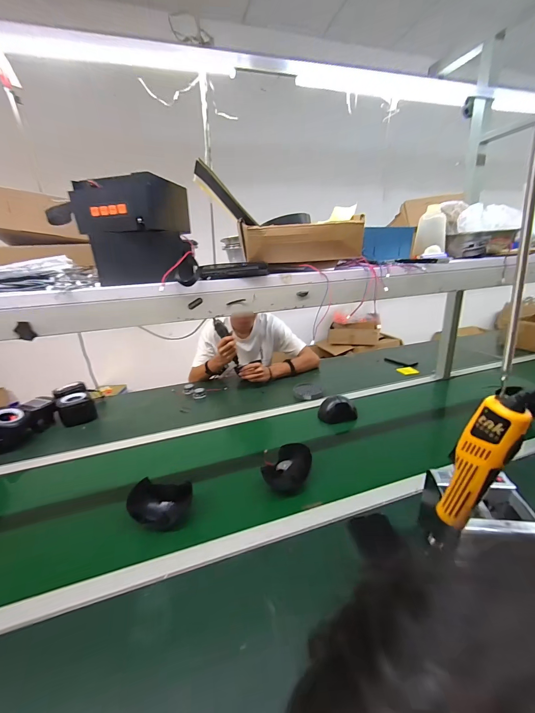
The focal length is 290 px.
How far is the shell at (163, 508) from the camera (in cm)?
63.0
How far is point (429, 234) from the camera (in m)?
0.661
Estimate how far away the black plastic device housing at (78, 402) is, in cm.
111.1
